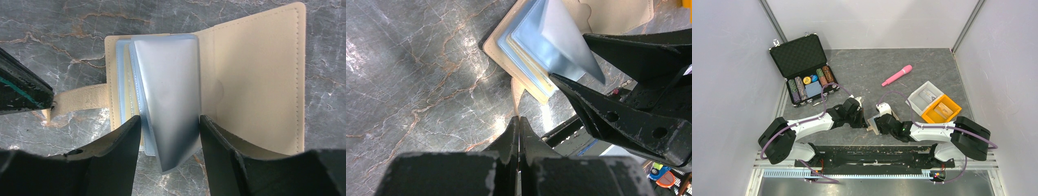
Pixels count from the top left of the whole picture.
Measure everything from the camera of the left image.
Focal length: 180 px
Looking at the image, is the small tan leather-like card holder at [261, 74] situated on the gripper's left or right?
right
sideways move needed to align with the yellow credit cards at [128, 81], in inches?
left: 1.5
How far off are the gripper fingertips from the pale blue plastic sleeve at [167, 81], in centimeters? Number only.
3.4
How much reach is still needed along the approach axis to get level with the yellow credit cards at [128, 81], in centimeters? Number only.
3.0
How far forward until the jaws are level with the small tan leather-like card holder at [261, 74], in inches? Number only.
1.1
